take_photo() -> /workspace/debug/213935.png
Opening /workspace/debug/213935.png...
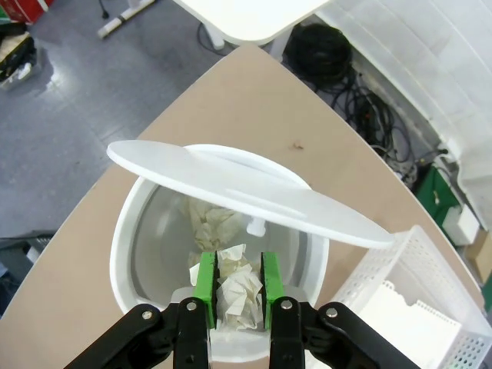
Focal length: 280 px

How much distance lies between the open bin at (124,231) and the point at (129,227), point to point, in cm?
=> Around 0.5 cm.
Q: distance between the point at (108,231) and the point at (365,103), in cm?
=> Best guess: 141.4 cm.
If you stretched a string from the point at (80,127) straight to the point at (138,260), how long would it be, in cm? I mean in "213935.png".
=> About 125.3 cm, straight-line.
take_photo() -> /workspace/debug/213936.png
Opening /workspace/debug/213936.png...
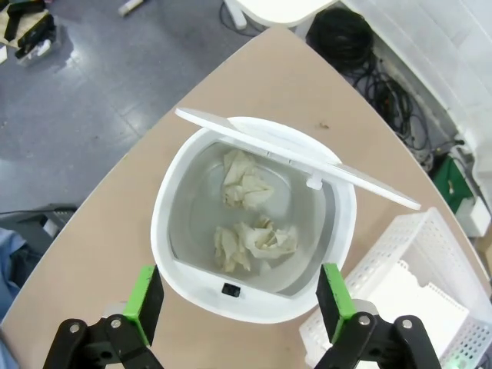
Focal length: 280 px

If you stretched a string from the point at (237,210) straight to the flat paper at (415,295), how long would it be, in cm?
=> It comes to 28.0 cm.
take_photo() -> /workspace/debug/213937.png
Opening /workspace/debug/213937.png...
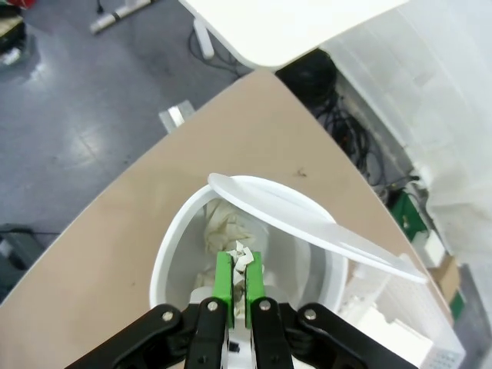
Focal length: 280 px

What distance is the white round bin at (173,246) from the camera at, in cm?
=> Maybe 16.8 cm.
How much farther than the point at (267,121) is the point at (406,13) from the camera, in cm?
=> 52.7 cm, approximately.
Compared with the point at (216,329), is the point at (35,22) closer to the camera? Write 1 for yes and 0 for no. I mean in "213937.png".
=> 0
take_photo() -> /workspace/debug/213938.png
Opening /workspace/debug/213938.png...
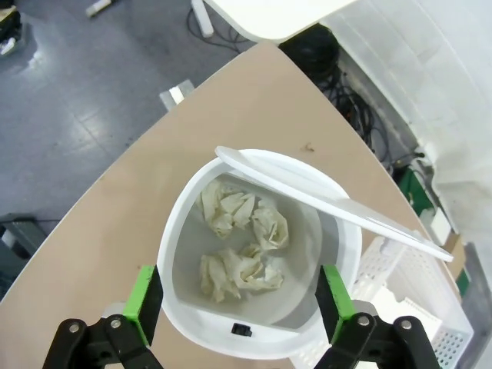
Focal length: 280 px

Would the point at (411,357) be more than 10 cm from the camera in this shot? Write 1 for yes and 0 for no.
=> 0
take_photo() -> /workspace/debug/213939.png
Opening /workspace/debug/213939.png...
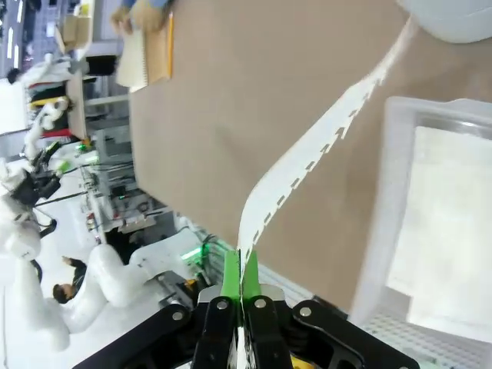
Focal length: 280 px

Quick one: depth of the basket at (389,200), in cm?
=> About 26.1 cm.
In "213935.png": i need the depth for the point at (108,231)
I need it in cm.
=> Looks like 28.2 cm.
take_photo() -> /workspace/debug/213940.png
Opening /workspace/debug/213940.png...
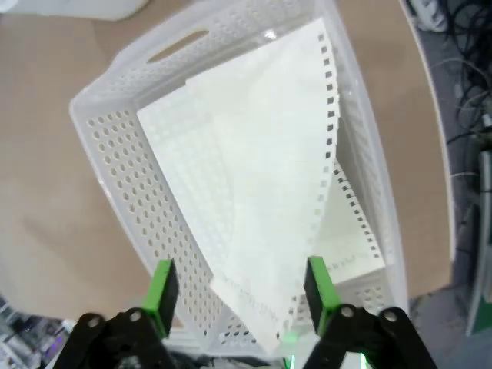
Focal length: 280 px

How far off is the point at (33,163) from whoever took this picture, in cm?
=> It's about 34.2 cm away.
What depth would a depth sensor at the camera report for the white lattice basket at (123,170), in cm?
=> Maybe 23.6 cm.
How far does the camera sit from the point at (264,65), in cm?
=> 21.3 cm or so.
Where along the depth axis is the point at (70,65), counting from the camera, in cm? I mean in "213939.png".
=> Maybe 309.2 cm.
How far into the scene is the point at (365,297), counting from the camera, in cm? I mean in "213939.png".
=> Approximately 30.0 cm.
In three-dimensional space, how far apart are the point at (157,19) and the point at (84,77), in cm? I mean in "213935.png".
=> That's roughly 50.4 cm.
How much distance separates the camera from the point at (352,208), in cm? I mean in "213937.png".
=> I'd estimate 36.2 cm.
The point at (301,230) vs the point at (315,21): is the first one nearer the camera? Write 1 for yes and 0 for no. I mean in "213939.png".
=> 0
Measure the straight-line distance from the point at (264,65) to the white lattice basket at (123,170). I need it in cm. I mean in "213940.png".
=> That's roughly 15.3 cm.
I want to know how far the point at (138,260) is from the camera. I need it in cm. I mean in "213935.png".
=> The point at (138,260) sits about 18.6 cm away.
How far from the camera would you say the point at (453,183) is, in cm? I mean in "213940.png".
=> I'd estimate 99.5 cm.
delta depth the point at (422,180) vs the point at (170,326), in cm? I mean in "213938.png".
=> About 113.4 cm further away.
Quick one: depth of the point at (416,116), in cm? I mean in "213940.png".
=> It's about 20.4 cm away.
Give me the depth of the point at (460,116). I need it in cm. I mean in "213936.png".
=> 114.6 cm or so.
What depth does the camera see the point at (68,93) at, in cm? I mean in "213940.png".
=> Roughly 28.0 cm from the viewpoint.
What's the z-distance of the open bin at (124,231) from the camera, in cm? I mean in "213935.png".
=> Looks like 15.7 cm.
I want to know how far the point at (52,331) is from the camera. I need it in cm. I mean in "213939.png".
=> Maybe 68.1 cm.
